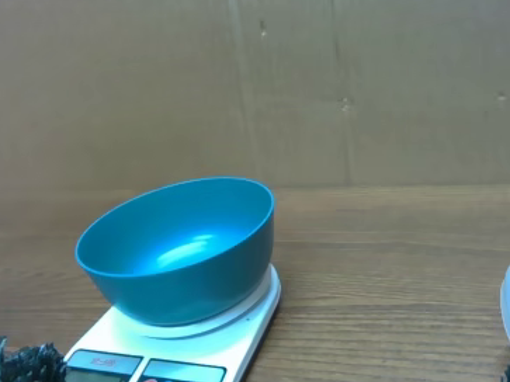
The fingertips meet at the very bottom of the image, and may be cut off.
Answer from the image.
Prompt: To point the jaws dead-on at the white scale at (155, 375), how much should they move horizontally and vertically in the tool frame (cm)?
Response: Left 10.0 centimeters and down 18.6 centimeters.

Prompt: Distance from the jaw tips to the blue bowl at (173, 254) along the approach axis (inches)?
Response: 12.6 inches.

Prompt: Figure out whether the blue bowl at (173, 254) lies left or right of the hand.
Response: Left.

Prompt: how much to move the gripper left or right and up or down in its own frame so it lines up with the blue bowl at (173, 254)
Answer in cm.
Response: Left 11.6 centimeters and down 16.3 centimeters.

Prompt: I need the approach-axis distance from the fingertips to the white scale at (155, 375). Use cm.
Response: 18.3 centimeters.

